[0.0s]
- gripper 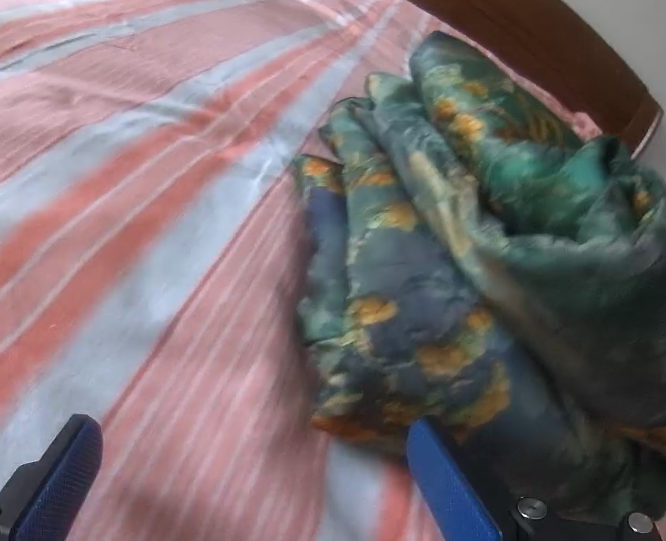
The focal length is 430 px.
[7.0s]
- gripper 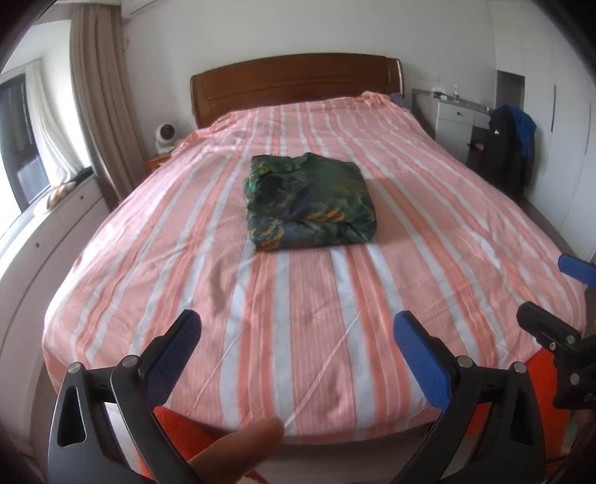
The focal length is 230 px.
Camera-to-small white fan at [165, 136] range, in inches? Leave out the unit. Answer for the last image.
66
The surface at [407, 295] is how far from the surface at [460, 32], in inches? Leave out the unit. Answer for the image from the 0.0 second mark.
67
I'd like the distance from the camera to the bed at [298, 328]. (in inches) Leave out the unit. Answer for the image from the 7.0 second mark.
14
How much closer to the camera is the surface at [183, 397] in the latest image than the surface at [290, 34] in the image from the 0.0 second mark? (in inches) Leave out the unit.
10
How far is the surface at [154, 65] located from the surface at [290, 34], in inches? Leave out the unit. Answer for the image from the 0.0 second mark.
12
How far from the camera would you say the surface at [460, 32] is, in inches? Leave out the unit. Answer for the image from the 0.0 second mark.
57
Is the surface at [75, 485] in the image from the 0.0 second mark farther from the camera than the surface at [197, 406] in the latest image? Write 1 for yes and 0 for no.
0
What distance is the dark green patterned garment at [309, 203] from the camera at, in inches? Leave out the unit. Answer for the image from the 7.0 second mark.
17
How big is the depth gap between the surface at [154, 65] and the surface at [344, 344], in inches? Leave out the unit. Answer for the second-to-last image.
5
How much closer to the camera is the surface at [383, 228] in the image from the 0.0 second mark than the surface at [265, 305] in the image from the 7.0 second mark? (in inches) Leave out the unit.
8
